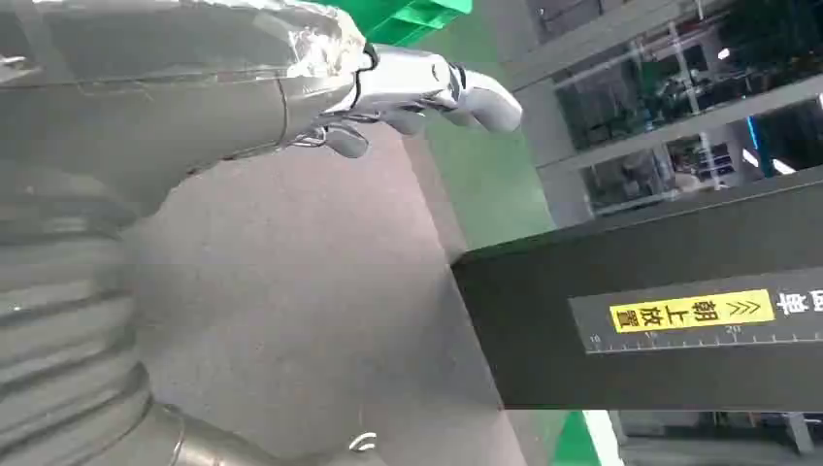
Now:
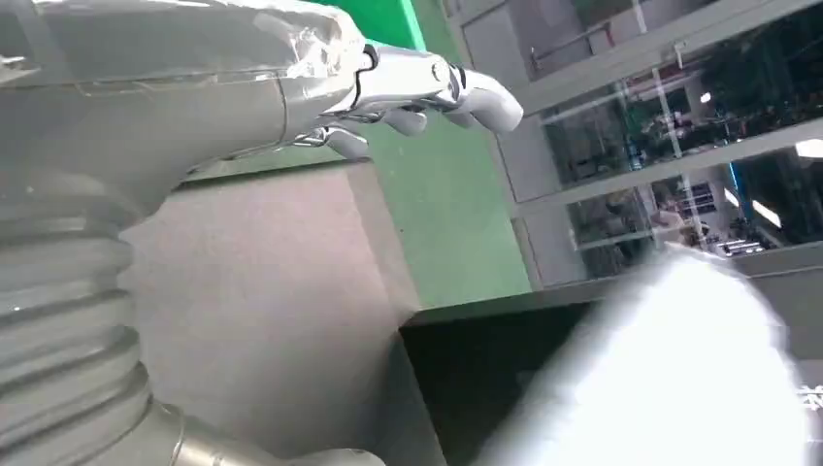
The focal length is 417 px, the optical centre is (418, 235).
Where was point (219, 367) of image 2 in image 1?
[307, 286]
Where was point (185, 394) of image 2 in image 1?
[283, 307]
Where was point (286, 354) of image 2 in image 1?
[359, 281]
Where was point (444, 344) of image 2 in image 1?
[496, 277]
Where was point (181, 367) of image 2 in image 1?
[278, 283]
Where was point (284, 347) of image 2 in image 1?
[357, 273]
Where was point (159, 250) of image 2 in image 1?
[250, 177]
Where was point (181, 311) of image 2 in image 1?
[272, 233]
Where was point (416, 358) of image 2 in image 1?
[467, 293]
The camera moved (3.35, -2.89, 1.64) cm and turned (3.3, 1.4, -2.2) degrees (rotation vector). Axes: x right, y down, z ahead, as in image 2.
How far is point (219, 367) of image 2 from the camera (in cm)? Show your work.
In image 1: (307, 286)
Lens distortion: small
With the camera's turn undone = (307, 286) rotated by (-3.3, -1.4, 2.2) degrees = (293, 306)
Shift in x = 293 - 219 = 74 px
Pixels from centre = 293 - 418 = -125 px
Depth = (focal length * move right - pixels from centre * move ahead) / shift = (417 * 3.35 - (-125) * 1.64) / 74 = (1396.95 - (-205)) / 74 = 1601.95 / 74 = 21.6 cm
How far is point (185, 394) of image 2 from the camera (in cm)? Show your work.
In image 1: (283, 307)
Lens distortion: small
With the camera's turn undone = (283, 307) rotated by (-3.3, -1.4, 2.2) degrees = (267, 327)
Shift in x = 267 - 185 = 82 px
Pixels from centre = 267 - 418 = -151 px
Depth = (focal length * move right - pixels from centre * move ahead) / shift = (417 * 3.35 - (-151) * 1.64) / 82 = (1396.95 - (-247.64)) / 82 = 1644.59 / 82 = 20.1 cm
